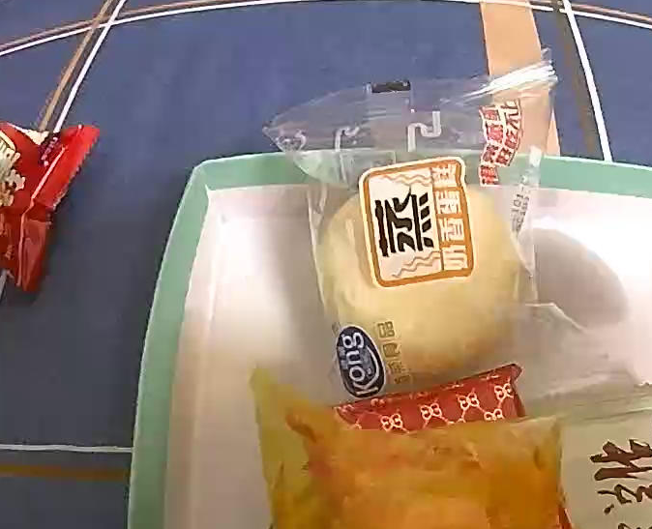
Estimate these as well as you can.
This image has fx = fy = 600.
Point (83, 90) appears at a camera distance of 26.4 centimeters.
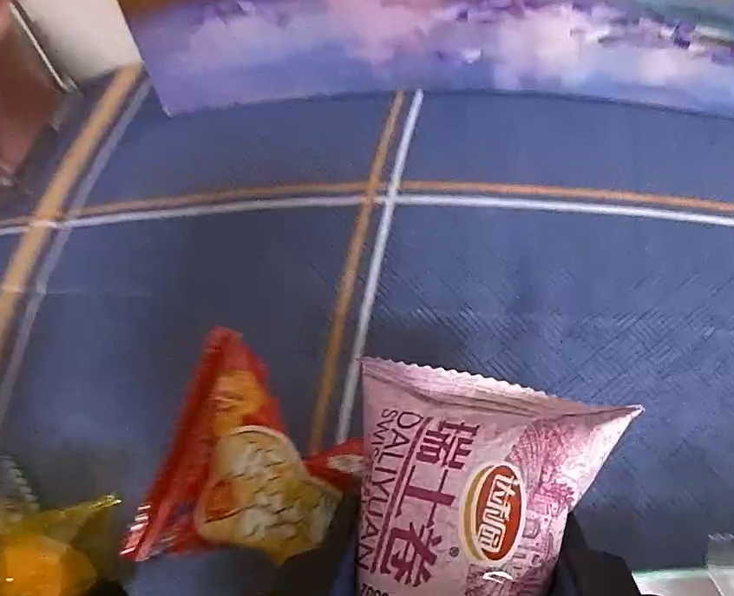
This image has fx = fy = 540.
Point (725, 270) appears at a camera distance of 17.2 centimeters.
